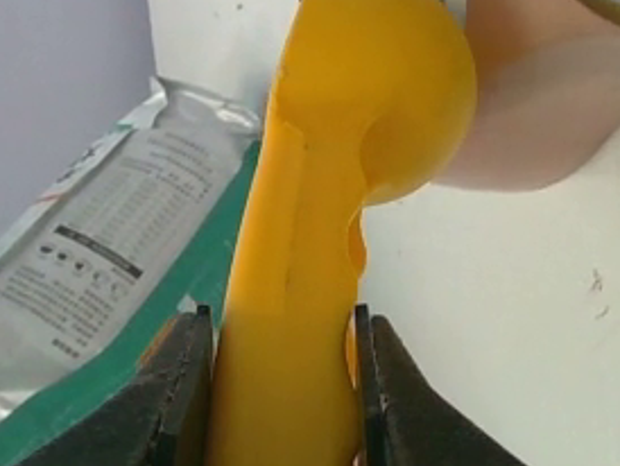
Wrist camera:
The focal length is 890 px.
The z-distance from the camera to the spot at [254, 437] is 123 mm.
Between the spot at [403, 216] and the spot at [519, 240], the one closer to the camera is the spot at [519, 240].
The distance between the lens and the spot at [354, 270] is 151 mm.
The spot at [175, 439] is at a depth of 94 mm.
